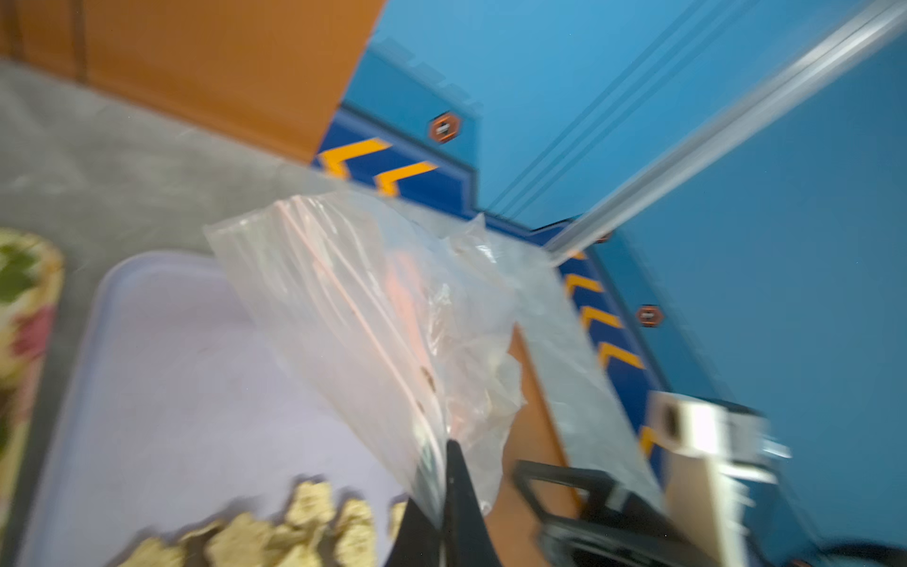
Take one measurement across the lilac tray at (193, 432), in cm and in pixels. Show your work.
Physical size ≈ 16.8 cm
Opposite edges: (206, 257), (209, 516)
Apparent size = sqrt((209 - 206)^2 + (516 - 257)^2) = 259 px
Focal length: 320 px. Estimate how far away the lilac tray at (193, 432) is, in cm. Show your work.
Depth = focal length * physical size / apparent size = 320 * 16.8 / 259 = 20.8 cm
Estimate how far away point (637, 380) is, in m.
0.640
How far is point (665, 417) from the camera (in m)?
0.209
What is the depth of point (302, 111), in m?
0.363
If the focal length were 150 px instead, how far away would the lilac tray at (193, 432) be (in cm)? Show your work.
Depth = focal length * physical size / apparent size = 150 * 16.8 / 259 = 9.7 cm
